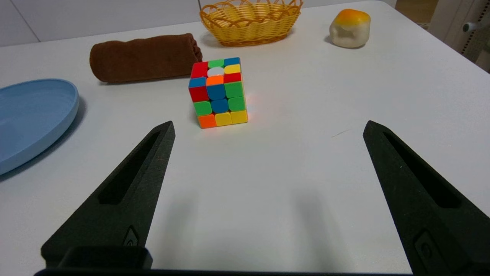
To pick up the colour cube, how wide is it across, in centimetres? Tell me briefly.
The colour cube has a width of 5.6cm.
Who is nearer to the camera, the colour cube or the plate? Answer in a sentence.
Comparing the colour cube and the plate, the smaller distance from the camera belongs to the colour cube.
